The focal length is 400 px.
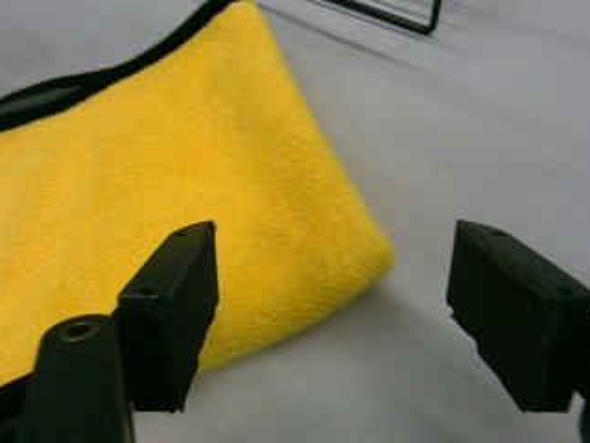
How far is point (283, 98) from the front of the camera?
0.178 metres

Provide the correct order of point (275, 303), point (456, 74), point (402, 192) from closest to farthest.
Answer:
1. point (275, 303)
2. point (402, 192)
3. point (456, 74)

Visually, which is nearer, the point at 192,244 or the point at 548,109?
the point at 192,244

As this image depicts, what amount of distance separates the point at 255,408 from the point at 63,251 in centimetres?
10.0

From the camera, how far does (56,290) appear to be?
0.490ft

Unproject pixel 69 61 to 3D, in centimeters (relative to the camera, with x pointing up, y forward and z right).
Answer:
(9.3, 23.2, -13.1)

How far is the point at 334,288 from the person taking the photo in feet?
0.448

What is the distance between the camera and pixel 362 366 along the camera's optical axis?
12.7 cm

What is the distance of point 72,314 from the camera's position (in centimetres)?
13.7

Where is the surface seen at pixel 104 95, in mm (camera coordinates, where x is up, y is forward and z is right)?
(65, 207, -99)

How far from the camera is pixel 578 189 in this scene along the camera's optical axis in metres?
0.151

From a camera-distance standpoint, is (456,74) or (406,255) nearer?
(406,255)

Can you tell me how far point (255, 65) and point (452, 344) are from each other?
0.148 metres

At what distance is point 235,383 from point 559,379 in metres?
0.092

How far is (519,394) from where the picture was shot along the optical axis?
0.243ft

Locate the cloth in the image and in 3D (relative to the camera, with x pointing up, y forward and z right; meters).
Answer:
(93, 202), at (0.008, 0.173, -0.087)

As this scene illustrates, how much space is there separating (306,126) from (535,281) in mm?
118

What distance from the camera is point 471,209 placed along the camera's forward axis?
5.99 inches
